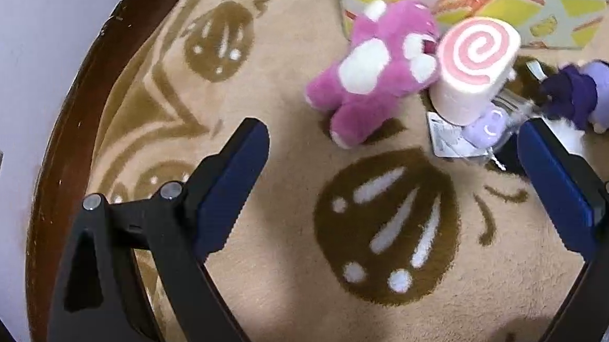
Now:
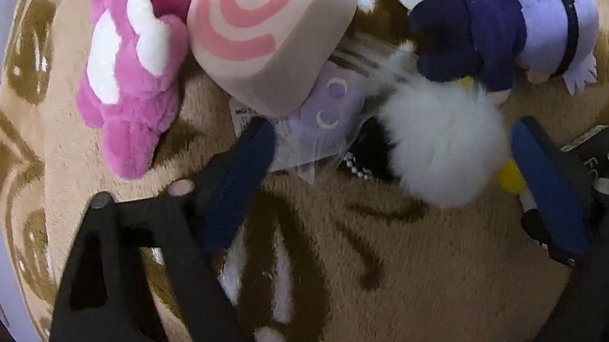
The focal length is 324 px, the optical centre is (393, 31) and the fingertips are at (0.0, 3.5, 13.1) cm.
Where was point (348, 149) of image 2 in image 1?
[493, 153]
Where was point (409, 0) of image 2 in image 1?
[539, 76]
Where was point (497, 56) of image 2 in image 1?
[581, 111]
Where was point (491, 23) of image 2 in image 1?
[581, 93]
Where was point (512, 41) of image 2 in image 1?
[589, 105]
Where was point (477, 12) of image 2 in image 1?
[575, 86]
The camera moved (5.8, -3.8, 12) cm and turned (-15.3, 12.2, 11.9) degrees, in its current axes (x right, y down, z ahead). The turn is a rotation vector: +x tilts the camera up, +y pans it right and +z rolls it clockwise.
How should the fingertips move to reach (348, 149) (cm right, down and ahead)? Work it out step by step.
Match in image 1: (493, 153)
Lens distortion: significant, but it mostly cancels in the depth
Corrected for the turn = (493, 153) rotated by (15.3, -12.2, -11.9) degrees = (430, 45)
Disparity in y = 45 - 149 = -104 px
Pixels from centre = 45 - 31 = 14 px
Depth = (focal length · move down - pixels from centre · move ahead) / disparity = (324 · (-3.8) - 14 · 12) / (-104) = (-1231.2 - 168) / (-104) = -1399.2 / (-104) = 13.5 cm
Right of the camera ≈ -2.0 cm
Down from the camera ≈ 5.2 cm
From the fingertips = (right, down, depth) - fingertips = (-2.0, 5.2, 13.5) - (0.0, 3.5, 13.1) = (-2.0, 1.7, 0.4) cm
Between the fingers? maybe
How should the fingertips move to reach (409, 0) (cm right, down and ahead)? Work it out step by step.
Match in image 1: (539, 76)
Lens distortion: too large to triangulate
Estimated depth ≈ 15.2 cm
Right of the camera = (x - centre x) · depth / focal length = (409 - 393) · 15.2 / 324 = 0.8 cm
Down from the camera = (y - centre y) · depth / focal length = (0 - 31) · 15.2 / 324 = -1.5 cm
From the fingertips = (right, down, depth) - fingertips = (0.8, -1.5, 15.2) - (0.0, 3.5, 13.1) = (0.8, -5.0, 2.1) cm
Between the fingers? no
